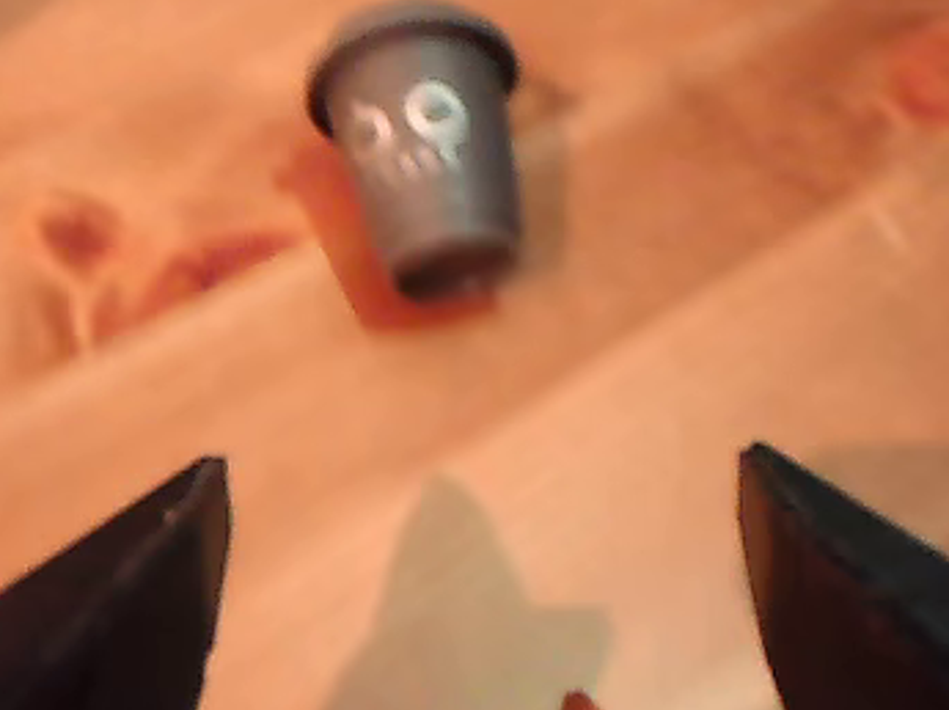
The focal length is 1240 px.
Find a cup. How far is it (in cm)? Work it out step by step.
Position in the image: (411, 81)
Edges: (342, 148), (513, 148)
Span in the image = 513 - 342 = 171 px
Real span ≈ 2.7 cm
Distance = focal length * real span / span in the image = 1240 * 2.7 / 171 = 19.6 cm
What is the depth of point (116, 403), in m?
0.19
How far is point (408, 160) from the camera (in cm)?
18.9
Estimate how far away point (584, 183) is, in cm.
22.3
